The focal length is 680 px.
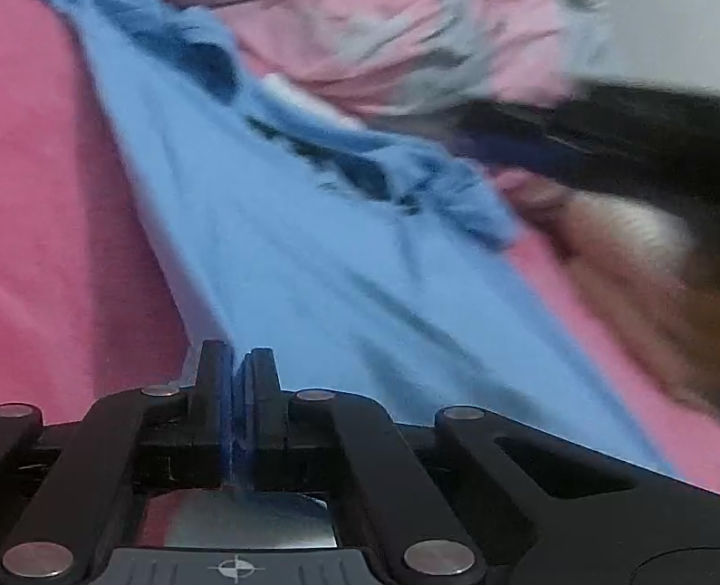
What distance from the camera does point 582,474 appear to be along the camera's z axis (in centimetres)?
8.6

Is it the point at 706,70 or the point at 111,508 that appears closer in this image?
the point at 111,508

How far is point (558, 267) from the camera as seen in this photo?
2.698 ft

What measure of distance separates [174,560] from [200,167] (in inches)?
12.09

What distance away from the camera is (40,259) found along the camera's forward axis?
0.205 m

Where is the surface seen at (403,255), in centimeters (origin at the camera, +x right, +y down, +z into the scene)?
(2.9, -2.4, 44.7)

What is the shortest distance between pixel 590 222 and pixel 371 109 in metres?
0.329

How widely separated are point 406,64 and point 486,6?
0.197 metres

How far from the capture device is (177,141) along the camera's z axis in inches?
13.91

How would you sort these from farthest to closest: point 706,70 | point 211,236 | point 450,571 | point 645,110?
point 706,70, point 211,236, point 645,110, point 450,571

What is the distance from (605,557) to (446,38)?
703 mm

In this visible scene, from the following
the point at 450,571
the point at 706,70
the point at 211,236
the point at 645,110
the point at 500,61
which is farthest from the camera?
the point at 706,70

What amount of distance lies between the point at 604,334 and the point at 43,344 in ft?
2.154

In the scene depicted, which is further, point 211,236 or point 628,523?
point 211,236

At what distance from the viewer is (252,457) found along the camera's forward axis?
0.104 meters

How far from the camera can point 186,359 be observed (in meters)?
0.211

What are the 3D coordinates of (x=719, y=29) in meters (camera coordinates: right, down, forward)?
(1.101, -0.720, 1.705)

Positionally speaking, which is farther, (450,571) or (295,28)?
(295,28)

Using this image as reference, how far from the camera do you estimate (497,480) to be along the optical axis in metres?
0.081

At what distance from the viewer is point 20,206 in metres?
0.217

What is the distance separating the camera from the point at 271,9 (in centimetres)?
62.8

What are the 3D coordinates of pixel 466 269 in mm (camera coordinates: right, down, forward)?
(82, -16, 514)

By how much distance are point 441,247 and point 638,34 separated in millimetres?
1817
